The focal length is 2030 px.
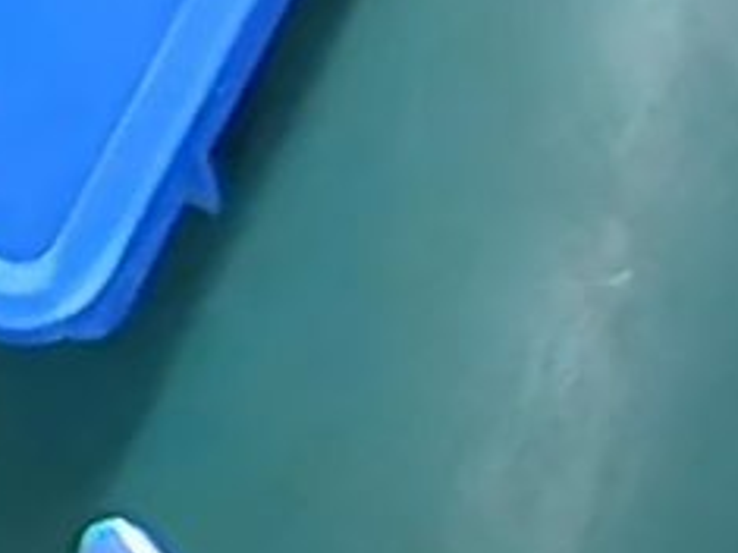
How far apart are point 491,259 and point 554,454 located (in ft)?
0.164

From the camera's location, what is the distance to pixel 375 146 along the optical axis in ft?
1.641

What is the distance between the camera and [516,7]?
1.667 ft

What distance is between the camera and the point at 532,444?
48.5 centimetres

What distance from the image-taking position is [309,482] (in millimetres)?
483

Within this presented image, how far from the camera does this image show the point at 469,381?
0.488 m

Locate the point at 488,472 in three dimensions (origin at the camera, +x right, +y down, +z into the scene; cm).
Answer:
(2.8, 4.6, 48.1)

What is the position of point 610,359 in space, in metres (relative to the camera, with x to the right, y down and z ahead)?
(0.059, 0.020, 0.493)

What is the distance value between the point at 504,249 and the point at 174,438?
3.60 inches

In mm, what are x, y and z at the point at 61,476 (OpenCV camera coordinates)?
(-73, 47, 490)

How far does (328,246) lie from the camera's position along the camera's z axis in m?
0.496

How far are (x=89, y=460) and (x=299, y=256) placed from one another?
0.070 metres

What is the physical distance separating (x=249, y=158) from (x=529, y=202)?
0.228ft

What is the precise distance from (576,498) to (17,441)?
0.442 ft

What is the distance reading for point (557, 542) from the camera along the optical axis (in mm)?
476

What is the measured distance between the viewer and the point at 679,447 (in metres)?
0.486

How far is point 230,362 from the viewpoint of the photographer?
19.29 inches

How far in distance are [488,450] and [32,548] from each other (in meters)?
0.110
